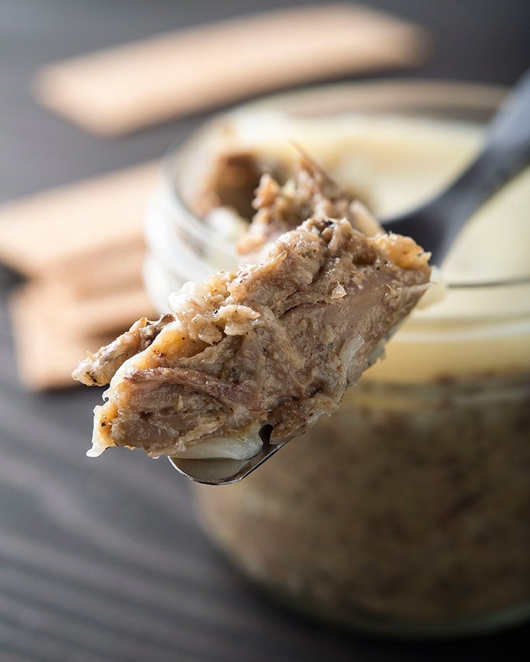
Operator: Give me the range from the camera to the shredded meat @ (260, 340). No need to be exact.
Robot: That's 18 cm.
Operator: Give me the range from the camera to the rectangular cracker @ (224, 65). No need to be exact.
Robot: That's 41 cm.
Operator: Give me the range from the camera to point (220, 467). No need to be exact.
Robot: That's 19 cm.
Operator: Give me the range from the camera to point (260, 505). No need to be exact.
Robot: That's 23 cm.
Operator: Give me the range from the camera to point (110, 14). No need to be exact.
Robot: That's 48 cm.
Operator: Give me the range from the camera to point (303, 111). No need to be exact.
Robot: That's 27 cm.
